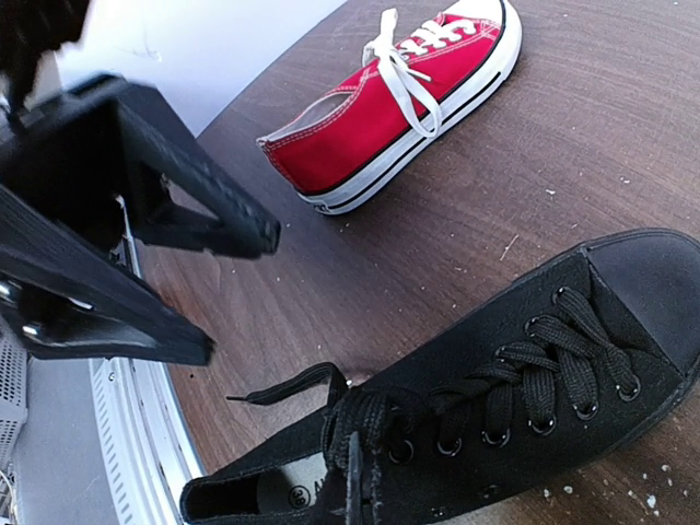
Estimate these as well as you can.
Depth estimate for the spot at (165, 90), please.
49.1 cm

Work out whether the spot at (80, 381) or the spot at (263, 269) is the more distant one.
the spot at (80, 381)

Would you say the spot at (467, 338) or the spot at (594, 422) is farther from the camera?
the spot at (467, 338)

